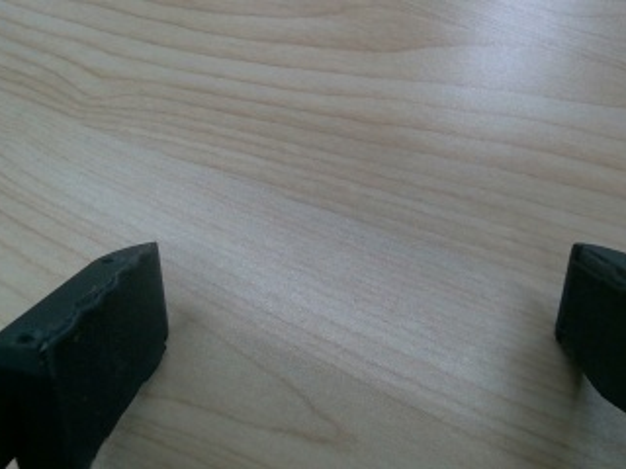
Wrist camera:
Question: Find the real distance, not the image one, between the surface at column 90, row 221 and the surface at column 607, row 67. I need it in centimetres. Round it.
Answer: 17 cm

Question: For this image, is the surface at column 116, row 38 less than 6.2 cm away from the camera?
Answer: No

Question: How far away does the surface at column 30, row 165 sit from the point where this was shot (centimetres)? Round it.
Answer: 12 cm

